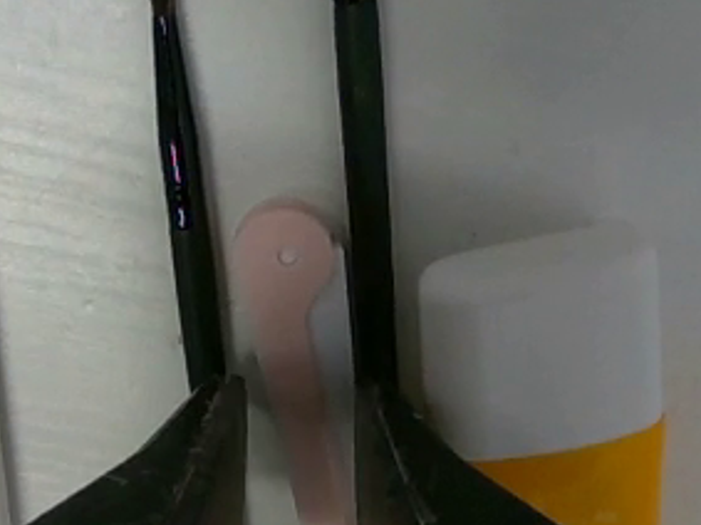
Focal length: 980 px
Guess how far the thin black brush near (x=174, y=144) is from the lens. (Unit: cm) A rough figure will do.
14 cm
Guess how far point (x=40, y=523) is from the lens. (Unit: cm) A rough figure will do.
9 cm
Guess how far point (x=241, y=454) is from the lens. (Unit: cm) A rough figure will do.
15 cm
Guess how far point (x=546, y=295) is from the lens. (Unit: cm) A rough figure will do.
13 cm
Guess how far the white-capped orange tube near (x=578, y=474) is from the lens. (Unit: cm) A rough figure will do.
14 cm
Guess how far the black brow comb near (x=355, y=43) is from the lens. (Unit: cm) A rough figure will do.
13 cm
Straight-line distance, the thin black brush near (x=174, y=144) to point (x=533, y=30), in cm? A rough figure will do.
5 cm
